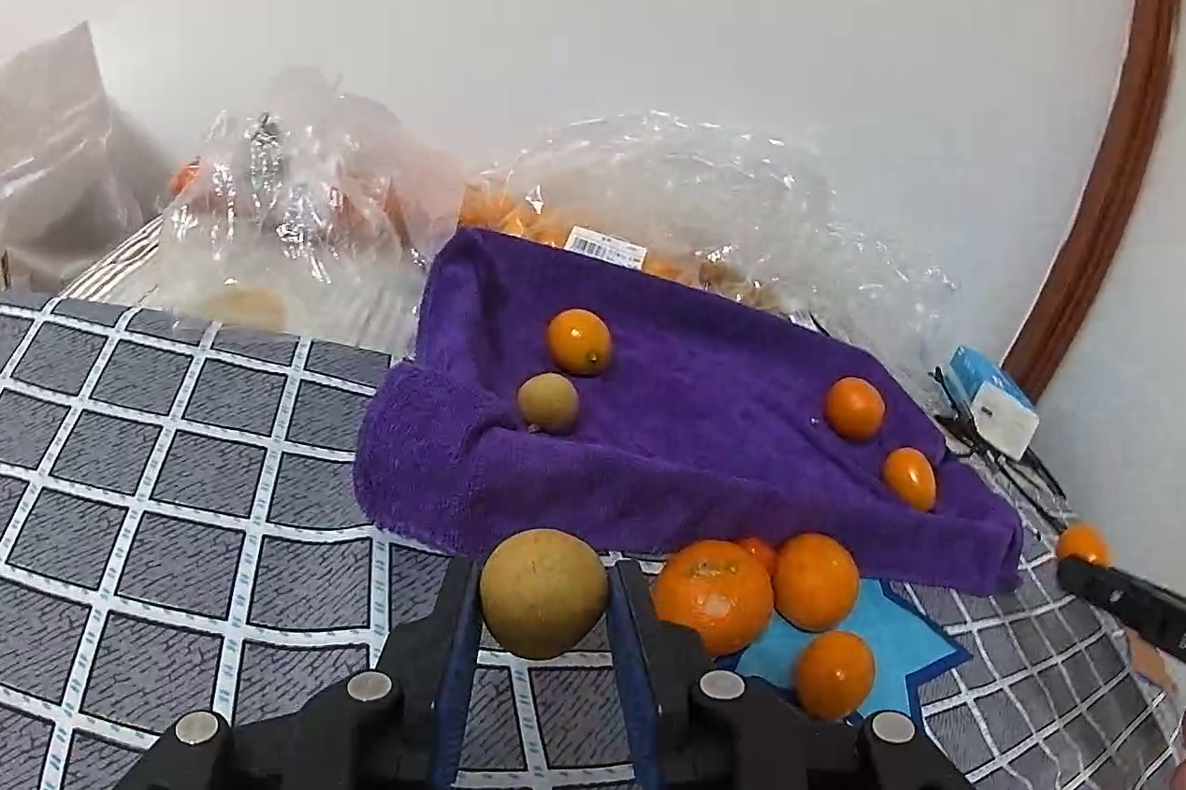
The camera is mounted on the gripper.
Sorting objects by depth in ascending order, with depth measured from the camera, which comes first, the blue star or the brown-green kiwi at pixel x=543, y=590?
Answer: the brown-green kiwi
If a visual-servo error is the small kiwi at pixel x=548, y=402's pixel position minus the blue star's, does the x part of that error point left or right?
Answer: left
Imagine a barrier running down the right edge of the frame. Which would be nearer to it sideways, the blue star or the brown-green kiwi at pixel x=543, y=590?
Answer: the blue star
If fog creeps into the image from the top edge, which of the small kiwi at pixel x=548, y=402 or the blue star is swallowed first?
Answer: the small kiwi
